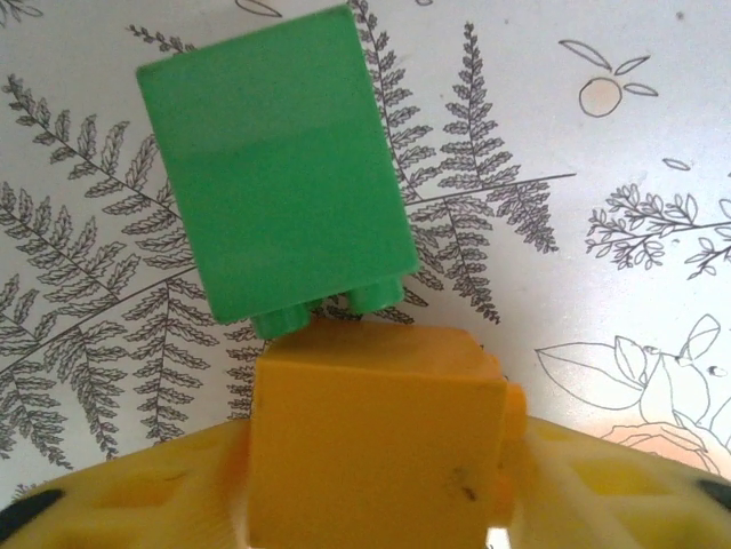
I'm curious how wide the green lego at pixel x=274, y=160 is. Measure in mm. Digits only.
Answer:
31
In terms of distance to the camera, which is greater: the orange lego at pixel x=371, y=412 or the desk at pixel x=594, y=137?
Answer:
desk
